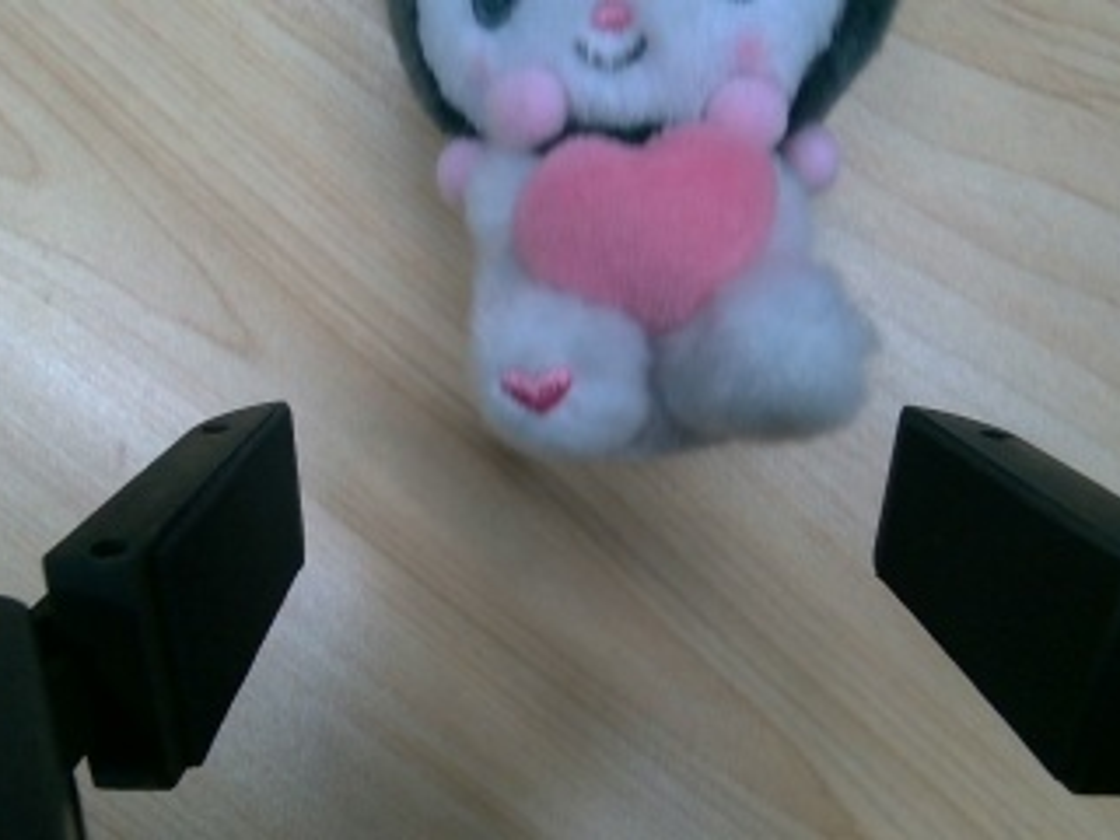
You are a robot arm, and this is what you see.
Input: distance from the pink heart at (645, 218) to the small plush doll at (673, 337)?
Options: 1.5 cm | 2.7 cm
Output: 1.5 cm
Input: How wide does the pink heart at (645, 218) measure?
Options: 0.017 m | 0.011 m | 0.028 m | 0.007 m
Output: 0.028 m
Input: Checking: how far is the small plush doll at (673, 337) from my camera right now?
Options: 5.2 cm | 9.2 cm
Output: 9.2 cm
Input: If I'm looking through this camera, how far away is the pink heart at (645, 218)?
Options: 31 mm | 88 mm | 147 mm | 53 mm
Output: 88 mm
